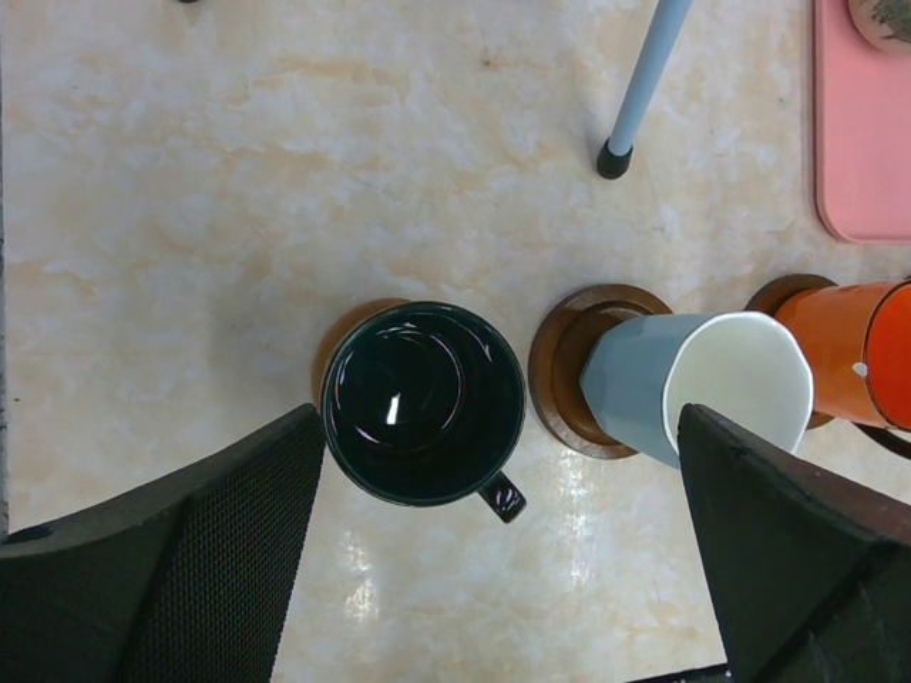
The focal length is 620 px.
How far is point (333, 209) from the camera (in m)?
0.336
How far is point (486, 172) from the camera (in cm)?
36.2
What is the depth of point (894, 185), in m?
0.458
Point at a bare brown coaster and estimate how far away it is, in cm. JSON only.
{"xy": [604, 305], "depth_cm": 38.0}
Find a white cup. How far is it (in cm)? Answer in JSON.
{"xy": [722, 362], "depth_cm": 30.6}
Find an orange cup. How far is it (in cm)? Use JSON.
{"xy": [898, 316], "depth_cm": 37.7}
